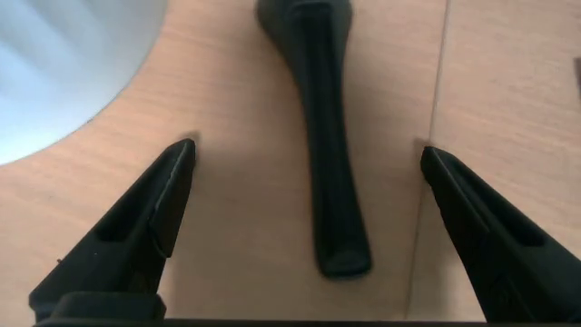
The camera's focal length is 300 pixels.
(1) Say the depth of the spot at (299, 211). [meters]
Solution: 0.137
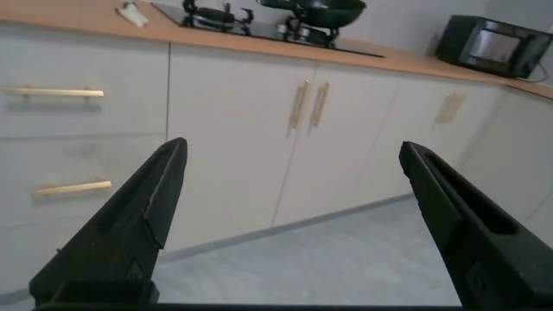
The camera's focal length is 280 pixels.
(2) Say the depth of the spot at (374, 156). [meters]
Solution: 1.251
